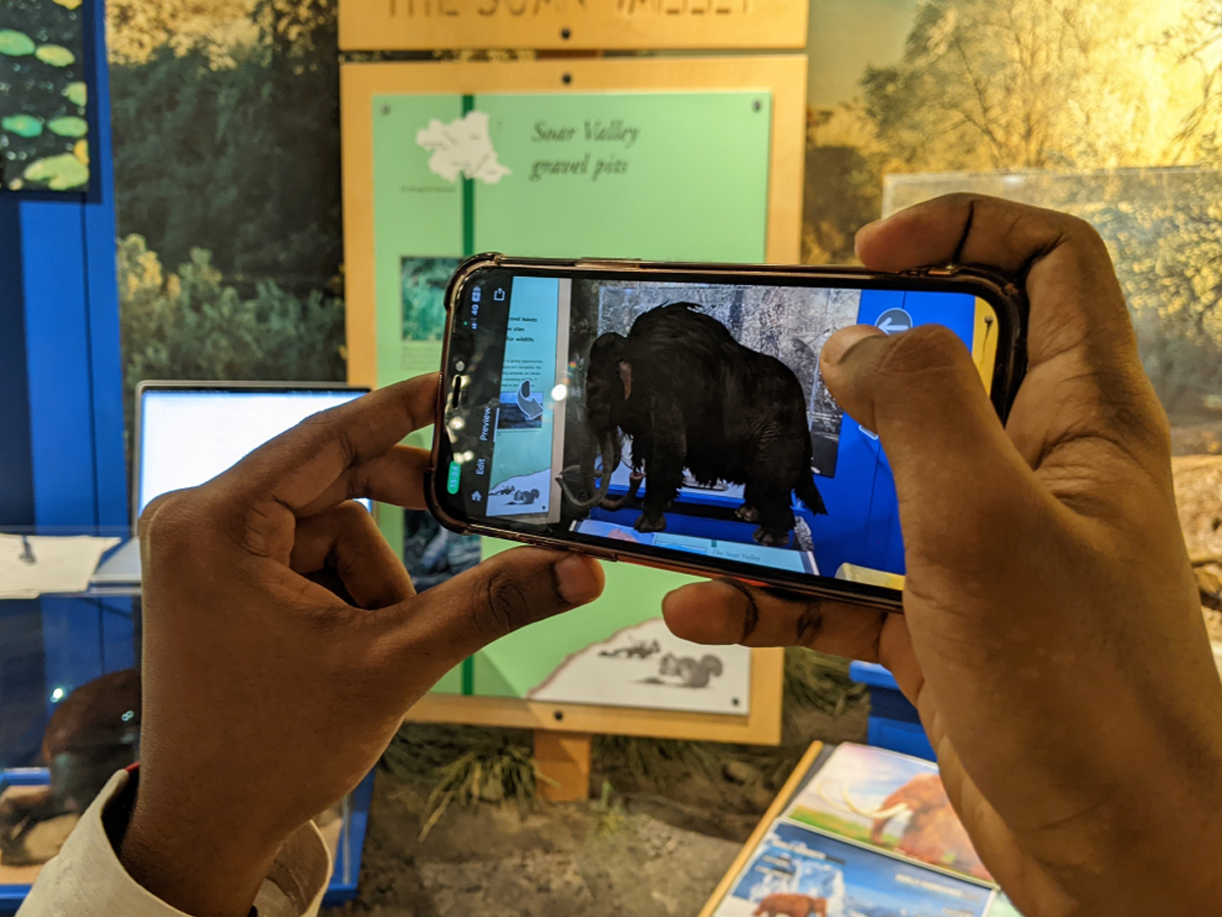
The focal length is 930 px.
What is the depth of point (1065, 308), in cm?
64.4
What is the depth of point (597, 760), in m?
1.47
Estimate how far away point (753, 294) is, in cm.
75.0
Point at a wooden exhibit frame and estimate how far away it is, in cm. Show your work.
Location: (365, 324)
Edge pixels: (554, 61), (578, 789)
Size in pixels = √((578 - 554)² + (789 - 61)²) = 728 px
Physical size ≈ 103.9 cm
Distance from the camera = focal length × physical size / size in pixels = 930 × 103.9 / 728 = 132.7 cm
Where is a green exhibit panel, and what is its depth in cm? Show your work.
Location: (567, 213)
Edge pixels: (548, 96), (606, 702)
Size in pixels = √((606 - 548)² + (702 - 96)²) = 609 px
Physical size ≈ 86.9 cm
Distance from the camera = focal length × physical size / size in pixels = 930 × 86.9 / 609 = 132.7 cm
